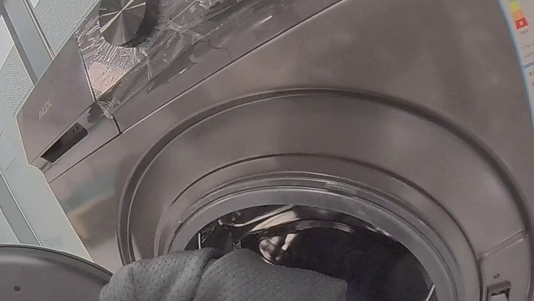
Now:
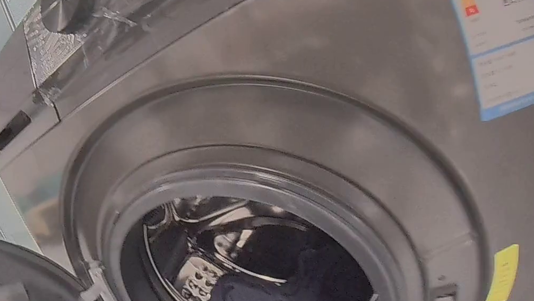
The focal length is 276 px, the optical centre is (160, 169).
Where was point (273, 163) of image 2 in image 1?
[340, 171]
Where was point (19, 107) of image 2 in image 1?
[75, 120]
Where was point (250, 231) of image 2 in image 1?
[294, 235]
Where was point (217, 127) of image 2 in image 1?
[285, 137]
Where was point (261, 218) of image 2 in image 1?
[307, 221]
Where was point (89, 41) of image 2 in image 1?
[154, 54]
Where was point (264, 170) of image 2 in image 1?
[333, 178]
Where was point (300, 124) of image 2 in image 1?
[368, 133]
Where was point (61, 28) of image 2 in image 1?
[123, 42]
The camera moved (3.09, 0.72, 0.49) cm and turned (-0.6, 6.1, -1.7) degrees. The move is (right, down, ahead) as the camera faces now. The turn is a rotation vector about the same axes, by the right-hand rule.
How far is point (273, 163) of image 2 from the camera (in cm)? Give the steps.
In image 1: (340, 171)
Lens distortion: too large to triangulate
Depth ≈ 18.5 cm
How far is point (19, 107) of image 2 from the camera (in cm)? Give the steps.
In image 1: (75, 120)
Lens distortion: too large to triangulate
Depth ≈ 27.7 cm
